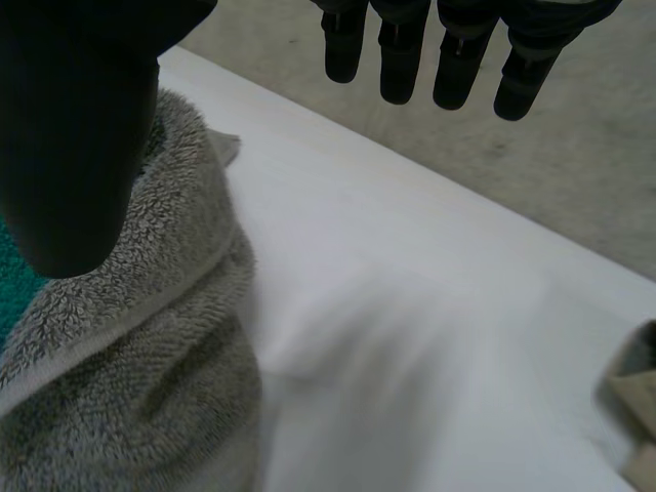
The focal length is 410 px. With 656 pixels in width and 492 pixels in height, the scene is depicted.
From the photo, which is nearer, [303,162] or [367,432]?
[367,432]

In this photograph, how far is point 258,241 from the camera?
0.348 meters

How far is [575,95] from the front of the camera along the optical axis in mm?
532

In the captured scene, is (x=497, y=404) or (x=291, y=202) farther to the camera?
(x=291, y=202)

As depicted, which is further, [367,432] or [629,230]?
[629,230]

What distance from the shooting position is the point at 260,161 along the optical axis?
0.489 meters

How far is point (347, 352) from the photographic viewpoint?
269 mm

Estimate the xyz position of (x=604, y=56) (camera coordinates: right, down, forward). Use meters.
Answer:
(0.352, -0.234, 0.503)

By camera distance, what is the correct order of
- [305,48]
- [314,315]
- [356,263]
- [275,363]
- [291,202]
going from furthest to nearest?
[305,48], [291,202], [356,263], [314,315], [275,363]

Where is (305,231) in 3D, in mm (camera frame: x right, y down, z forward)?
(-17, -11, 382)

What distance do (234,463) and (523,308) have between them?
0.301 m

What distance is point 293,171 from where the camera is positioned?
49.3 centimetres

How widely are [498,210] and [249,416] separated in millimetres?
509

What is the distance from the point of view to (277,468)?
19.3 centimetres

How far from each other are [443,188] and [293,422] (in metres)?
0.475

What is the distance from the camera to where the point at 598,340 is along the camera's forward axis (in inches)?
14.47

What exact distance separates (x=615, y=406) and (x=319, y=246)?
26.0 cm

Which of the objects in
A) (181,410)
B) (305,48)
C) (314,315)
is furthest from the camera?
(305,48)

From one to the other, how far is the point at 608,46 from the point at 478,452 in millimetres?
524

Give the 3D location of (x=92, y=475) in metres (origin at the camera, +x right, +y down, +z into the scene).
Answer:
(-0.097, 0.098, 0.168)

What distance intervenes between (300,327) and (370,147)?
46.5 cm

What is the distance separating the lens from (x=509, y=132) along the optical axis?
0.590m

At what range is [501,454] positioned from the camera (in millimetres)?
234
